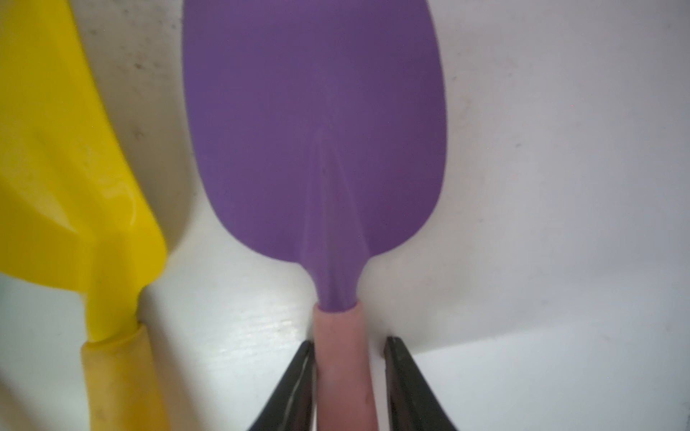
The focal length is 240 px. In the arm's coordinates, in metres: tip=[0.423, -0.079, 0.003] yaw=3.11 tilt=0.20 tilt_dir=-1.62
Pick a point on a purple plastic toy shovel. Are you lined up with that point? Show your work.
Purple plastic toy shovel: pixel (314, 79)
Going straight down, the gripper lands at: (346, 352)
Error right in the image: about -0.010 m
Error up in the image: about 0.092 m
Image right, in the arm's axes = (cos(yaw), sin(yaw)) = (cos(3.11), sin(3.11)) = (-1.000, 0.032)
Image up, in the arm's axes = (-sin(yaw), cos(yaw)) = (-0.032, -1.000)
Move = error right * image right + error up * image up = -0.010 * (-1.000, 0.032) + 0.092 * (-0.032, -1.000) = (0.007, -0.092) m
Target = tip + move = (0.423, -0.079) + (0.007, -0.092) = (0.430, -0.171) m
Distance to move = sqrt(0.007^2 + (-0.092)^2) = 0.092 m
Lined up (within 0.02 m)? 0.092 >= 0.02, so no
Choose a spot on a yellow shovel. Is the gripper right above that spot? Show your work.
Yellow shovel: pixel (82, 241)
Going straight down, the gripper lands at: (346, 352)
Error right in the image: about -0.087 m
Error up in the image: about 0.045 m
Image right, in the arm's axes = (cos(yaw), sin(yaw)) = (cos(3.11), sin(3.11)) = (-1.000, 0.032)
Image up, in the arm's axes = (-sin(yaw), cos(yaw)) = (-0.032, -1.000)
Move = error right * image right + error up * image up = -0.087 * (-1.000, 0.032) + 0.045 * (-0.032, -1.000) = (0.086, -0.048) m
Target = tip + move = (0.423, -0.079) + (0.086, -0.048) = (0.509, -0.127) m
Distance to move = sqrt(0.086^2 + (-0.048)^2) = 0.098 m
Lined up (within 0.02 m)? 0.098 >= 0.02, so no
